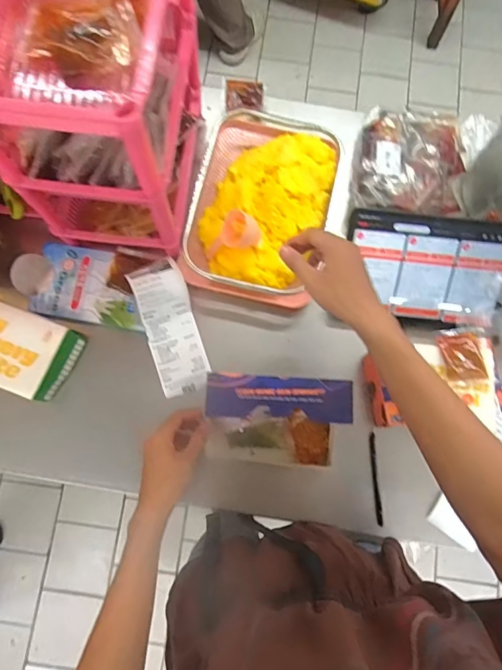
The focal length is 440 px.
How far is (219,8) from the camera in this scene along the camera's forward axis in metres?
1.532

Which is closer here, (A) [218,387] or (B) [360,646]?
(B) [360,646]

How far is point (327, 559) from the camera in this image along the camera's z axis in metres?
0.535

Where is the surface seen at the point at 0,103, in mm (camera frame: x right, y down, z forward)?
(-218, -201, 386)

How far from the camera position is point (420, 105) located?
1.698m

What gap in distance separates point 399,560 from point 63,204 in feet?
2.249

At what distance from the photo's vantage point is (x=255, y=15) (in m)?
1.679

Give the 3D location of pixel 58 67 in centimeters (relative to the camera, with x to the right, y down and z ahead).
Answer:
(-18.8, -26.2, 43.4)

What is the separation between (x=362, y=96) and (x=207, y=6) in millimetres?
641

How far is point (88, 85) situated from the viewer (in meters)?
0.446

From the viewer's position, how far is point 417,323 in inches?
26.75

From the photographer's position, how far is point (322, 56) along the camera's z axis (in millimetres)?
1710

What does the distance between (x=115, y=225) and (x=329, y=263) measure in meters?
0.353

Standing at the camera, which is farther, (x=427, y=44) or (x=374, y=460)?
(x=427, y=44)

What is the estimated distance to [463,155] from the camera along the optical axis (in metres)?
0.765

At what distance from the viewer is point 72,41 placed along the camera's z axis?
0.440 metres

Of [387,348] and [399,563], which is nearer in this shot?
[387,348]

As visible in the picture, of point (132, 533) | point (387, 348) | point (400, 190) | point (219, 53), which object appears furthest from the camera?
point (219, 53)

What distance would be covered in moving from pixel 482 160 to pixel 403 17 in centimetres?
146.3

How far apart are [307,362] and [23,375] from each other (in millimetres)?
419

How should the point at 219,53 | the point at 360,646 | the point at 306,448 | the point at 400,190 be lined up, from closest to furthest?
the point at 360,646
the point at 306,448
the point at 400,190
the point at 219,53

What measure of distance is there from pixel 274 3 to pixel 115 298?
1598mm

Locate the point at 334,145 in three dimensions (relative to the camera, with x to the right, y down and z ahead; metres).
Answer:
(0.131, -0.298, 0.697)
